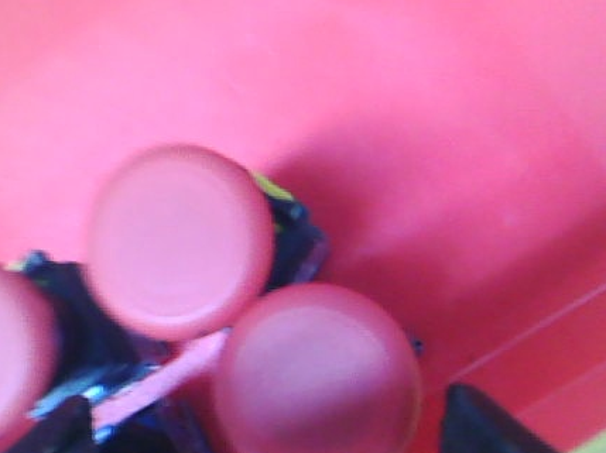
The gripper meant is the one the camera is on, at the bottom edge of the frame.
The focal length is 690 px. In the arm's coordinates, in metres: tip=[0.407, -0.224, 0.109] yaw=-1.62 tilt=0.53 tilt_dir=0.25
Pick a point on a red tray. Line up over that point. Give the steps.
Red tray: at (486, 109)
Spot straight below the gripper: (290, 439)
Offset right in the image ≈ 0.047 m
Offset up in the image ≈ 0.083 m
Image right, in the arm's axes = (cos(yaw), sin(yaw)) = (cos(-1.62), sin(-1.62)) = (-0.049, -0.999)
Image up, in the arm's axes = (-sin(yaw), cos(yaw)) = (0.999, -0.049)
Move = offset right × image right + offset up × image up = 0.047 × (-0.049, -0.999) + 0.083 × (0.999, -0.049) = (0.081, -0.051) m
New position = tip + move = (0.407, -0.224) + (0.081, -0.051) = (0.488, -0.275) m
Length of the move = √(0.081² + (-0.051)²) = 0.096 m
Already lined up (within 0.02 m)? 0.096 ≥ 0.02, so no
